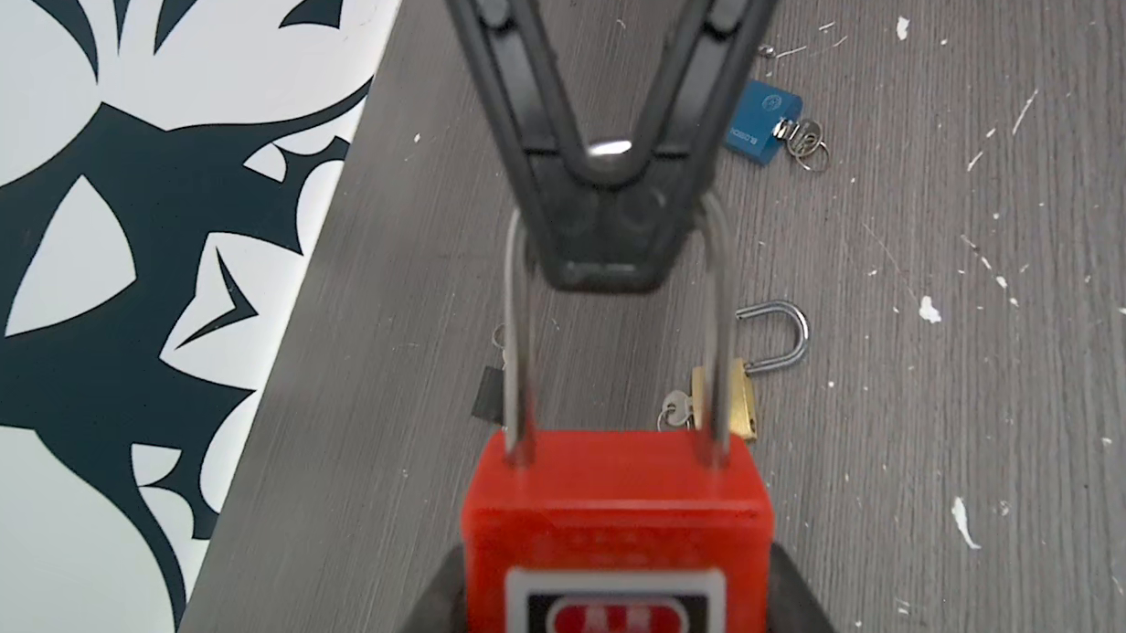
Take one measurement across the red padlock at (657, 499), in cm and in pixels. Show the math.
Real size ~ 3.8 cm
Edges: (465, 502), (767, 498)
Size in the image = sqrt((767 - 465)**2 + (502 - 498)**2) = 302 px
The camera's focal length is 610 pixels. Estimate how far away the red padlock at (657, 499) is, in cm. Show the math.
Distance from the camera = focal length * real size / size in the image = 610 * 3.8 / 302 = 7.7 cm
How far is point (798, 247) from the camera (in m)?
0.300
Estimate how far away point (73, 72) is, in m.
0.473
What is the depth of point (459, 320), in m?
0.422
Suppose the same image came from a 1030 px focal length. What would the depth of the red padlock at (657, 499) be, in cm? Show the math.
Distance from the camera = focal length * real size / size in the image = 1030 * 3.8 / 302 = 13.0 cm
